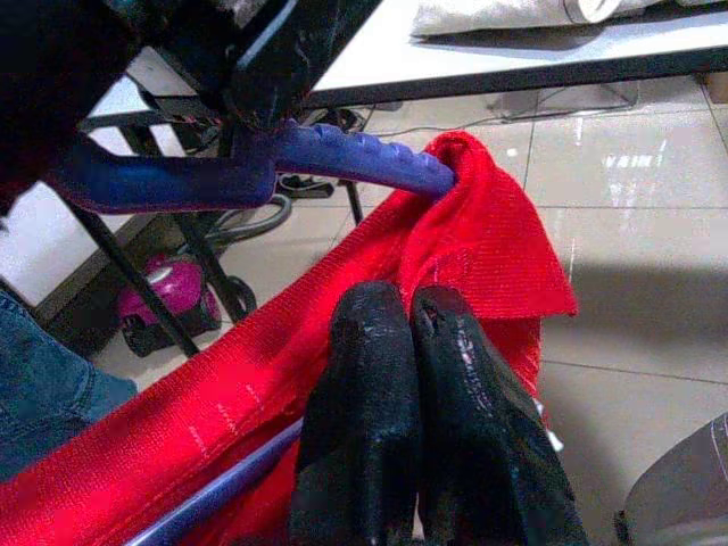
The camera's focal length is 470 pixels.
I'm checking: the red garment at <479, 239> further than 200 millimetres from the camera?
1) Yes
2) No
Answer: 2) No
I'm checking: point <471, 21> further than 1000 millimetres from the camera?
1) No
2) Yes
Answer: 1) No
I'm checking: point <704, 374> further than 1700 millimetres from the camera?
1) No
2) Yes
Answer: 1) No
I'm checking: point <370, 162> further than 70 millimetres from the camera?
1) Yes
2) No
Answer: 1) Yes
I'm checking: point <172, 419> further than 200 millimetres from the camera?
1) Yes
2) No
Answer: 2) No
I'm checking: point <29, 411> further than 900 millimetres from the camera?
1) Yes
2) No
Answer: 2) No
